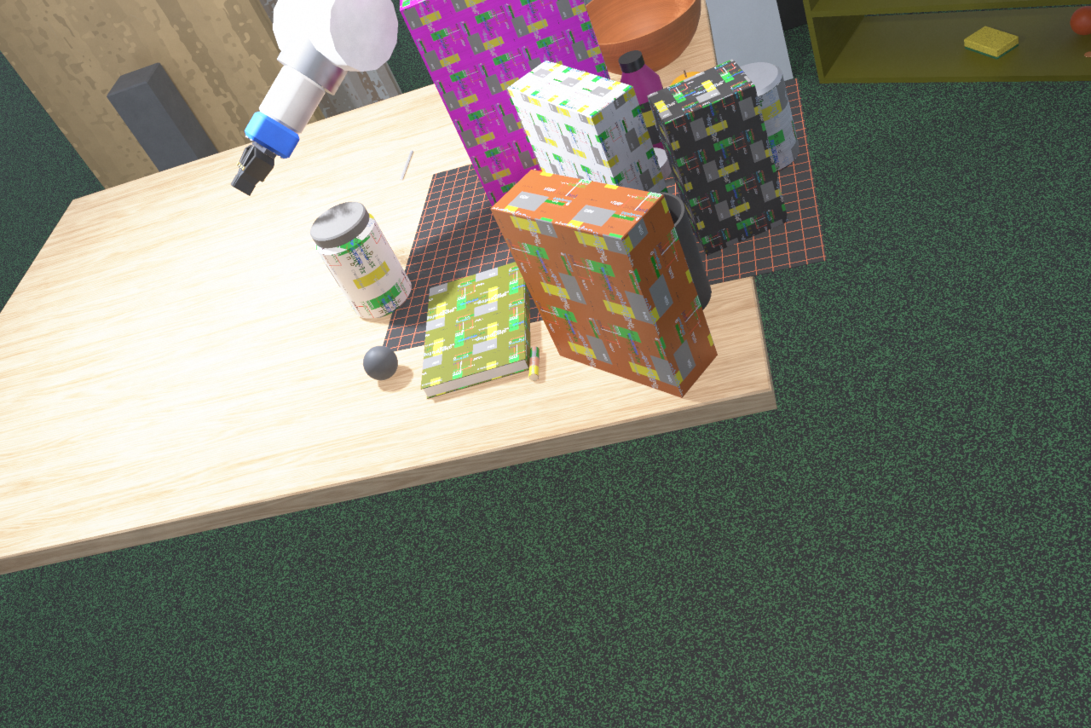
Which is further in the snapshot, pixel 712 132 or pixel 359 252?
pixel 359 252

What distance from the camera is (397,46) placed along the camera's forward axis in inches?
158.69

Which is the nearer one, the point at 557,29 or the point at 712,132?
the point at 712,132

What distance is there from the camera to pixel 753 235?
115.6cm

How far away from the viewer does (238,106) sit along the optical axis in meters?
2.776

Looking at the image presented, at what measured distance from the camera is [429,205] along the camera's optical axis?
1.452 m

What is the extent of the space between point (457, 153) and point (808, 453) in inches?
34.71

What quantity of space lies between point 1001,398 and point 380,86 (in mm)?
2385

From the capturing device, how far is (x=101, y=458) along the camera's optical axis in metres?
1.293

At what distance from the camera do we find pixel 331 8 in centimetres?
116.7

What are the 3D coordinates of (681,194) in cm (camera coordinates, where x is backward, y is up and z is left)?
(-116.2, 18.7, -15.0)

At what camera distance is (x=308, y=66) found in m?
1.206

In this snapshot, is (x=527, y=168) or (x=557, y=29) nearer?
(x=557, y=29)

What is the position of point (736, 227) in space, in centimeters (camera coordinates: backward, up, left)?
(-114.4, 14.9, -20.9)

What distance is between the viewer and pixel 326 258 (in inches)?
48.75

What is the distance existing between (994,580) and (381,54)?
121.0 cm

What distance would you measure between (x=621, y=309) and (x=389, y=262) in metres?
0.397
